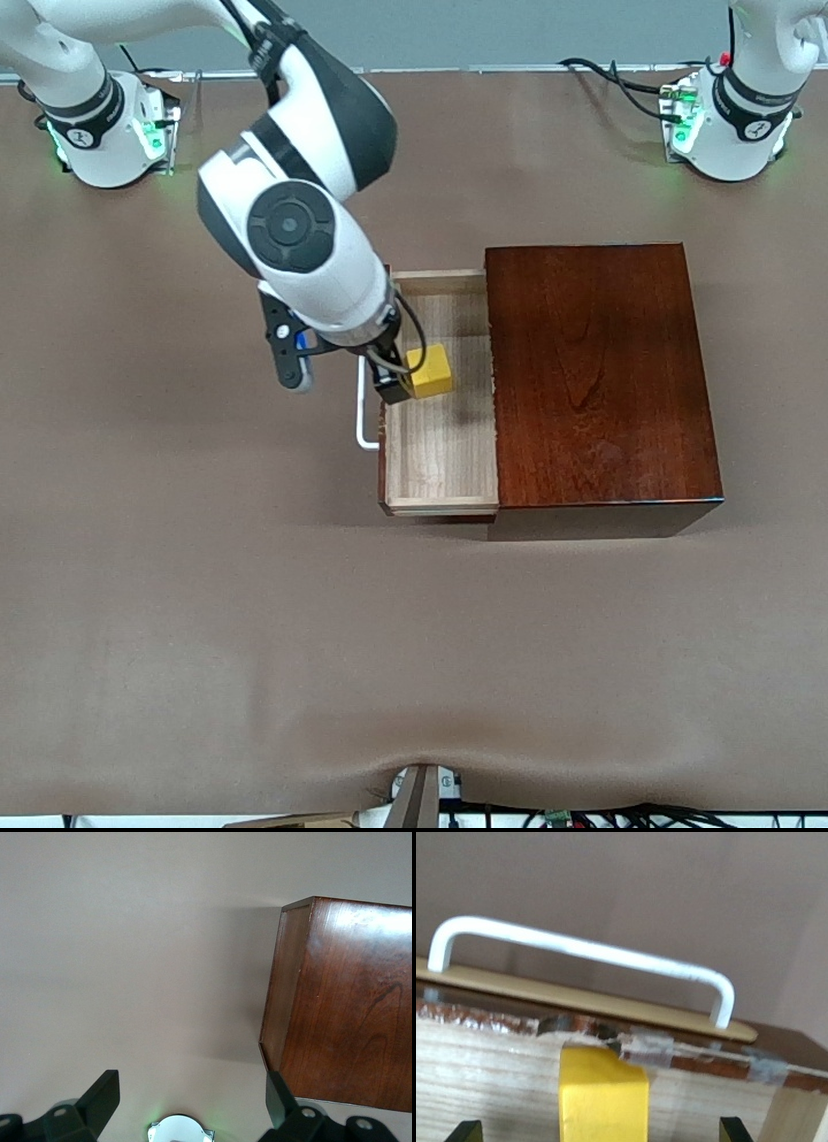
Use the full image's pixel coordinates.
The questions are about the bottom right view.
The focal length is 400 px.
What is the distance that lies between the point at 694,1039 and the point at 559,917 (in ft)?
0.615

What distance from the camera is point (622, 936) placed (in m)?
0.359

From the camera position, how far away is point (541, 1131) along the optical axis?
27.4 cm

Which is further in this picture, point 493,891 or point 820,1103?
point 493,891

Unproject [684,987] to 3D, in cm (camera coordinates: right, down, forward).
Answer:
(6.0, 0.1, 38.1)

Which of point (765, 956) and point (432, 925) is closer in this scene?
point (432, 925)

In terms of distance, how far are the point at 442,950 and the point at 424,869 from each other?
159mm

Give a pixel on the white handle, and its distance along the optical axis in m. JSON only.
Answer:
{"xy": [580, 951], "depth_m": 0.210}

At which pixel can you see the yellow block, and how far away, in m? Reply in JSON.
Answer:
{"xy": [603, 1105], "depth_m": 0.214}

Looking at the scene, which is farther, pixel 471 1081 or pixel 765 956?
pixel 765 956

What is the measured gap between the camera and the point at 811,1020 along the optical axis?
0.408 metres

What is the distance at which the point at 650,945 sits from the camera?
0.365 meters

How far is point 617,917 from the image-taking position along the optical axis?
35.4 cm

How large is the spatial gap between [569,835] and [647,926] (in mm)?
102

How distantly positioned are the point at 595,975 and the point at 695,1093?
14.4 cm

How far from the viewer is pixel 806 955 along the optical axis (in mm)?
385

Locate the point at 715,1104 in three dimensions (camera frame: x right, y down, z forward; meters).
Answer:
(0.066, 0.083, 0.284)

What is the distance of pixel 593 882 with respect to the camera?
34.2cm

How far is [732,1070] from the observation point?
19.7 cm
